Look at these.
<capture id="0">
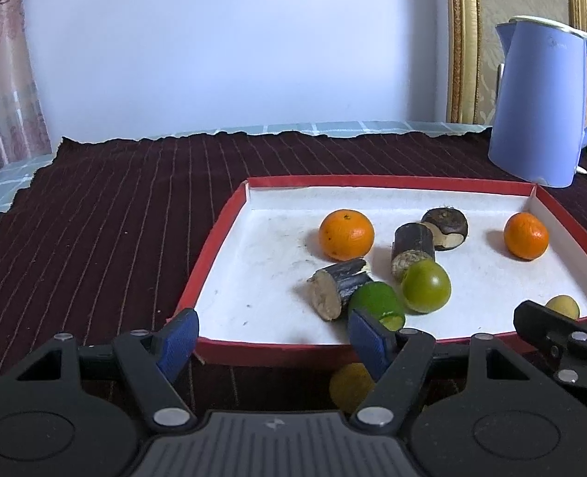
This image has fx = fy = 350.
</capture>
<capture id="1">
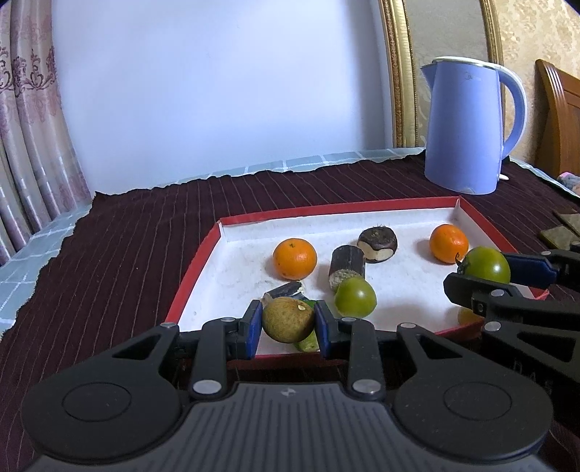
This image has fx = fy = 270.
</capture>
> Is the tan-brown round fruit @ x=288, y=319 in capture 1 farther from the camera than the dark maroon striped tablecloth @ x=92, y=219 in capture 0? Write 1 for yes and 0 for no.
0
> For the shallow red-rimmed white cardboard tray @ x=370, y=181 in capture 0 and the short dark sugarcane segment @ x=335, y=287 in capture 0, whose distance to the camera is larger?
the shallow red-rimmed white cardboard tray
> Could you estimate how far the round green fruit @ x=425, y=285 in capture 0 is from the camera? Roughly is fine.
0.21 m
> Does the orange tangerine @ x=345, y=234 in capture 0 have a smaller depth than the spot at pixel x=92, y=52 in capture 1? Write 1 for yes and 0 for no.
1
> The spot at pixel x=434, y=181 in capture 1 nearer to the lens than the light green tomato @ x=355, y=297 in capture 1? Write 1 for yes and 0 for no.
0
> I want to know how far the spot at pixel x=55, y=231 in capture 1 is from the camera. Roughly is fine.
0.51 m
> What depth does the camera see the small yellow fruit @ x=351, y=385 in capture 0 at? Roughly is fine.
0.16 m
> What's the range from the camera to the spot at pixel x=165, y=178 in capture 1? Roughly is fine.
0.93 m
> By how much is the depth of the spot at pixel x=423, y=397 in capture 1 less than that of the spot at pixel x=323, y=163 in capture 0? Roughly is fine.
0.40 m
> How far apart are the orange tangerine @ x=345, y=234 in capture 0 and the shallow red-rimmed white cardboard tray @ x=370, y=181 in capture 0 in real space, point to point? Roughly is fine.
0.09 m
